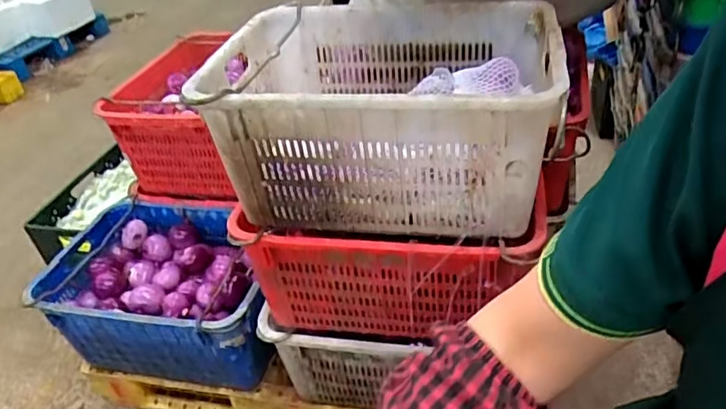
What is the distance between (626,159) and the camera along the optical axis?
11.37 inches

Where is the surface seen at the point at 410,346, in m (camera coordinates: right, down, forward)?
(0.098, 0.293, 1.152)

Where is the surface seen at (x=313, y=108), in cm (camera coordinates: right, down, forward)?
(-7.2, -14.0, 81.6)

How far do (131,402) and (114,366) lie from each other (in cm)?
17.5

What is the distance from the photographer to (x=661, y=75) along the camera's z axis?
1.450 meters

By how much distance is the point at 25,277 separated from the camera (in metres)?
2.016

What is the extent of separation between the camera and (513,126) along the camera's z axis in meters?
0.768

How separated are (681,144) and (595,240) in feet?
0.246

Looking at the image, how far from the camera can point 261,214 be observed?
101.4 cm

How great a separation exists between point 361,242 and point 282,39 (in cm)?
46.6

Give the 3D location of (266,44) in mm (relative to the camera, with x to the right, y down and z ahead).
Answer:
(-193, -319, 1117)

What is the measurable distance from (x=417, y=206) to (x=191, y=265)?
0.822 meters

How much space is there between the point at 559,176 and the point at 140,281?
112.4 centimetres

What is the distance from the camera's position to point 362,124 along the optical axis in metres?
0.822

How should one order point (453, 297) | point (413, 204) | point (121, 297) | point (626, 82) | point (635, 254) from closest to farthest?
point (635, 254) → point (413, 204) → point (453, 297) → point (121, 297) → point (626, 82)

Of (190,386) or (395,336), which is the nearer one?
(395,336)

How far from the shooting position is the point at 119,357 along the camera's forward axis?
1.447m

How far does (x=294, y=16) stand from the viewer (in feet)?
3.536

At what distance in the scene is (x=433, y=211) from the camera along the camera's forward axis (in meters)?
0.925

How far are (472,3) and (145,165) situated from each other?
3.491 ft

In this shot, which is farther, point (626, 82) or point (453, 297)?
point (626, 82)

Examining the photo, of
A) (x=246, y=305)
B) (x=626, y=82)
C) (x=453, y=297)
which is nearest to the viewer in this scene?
(x=453, y=297)

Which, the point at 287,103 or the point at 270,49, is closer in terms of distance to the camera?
the point at 287,103
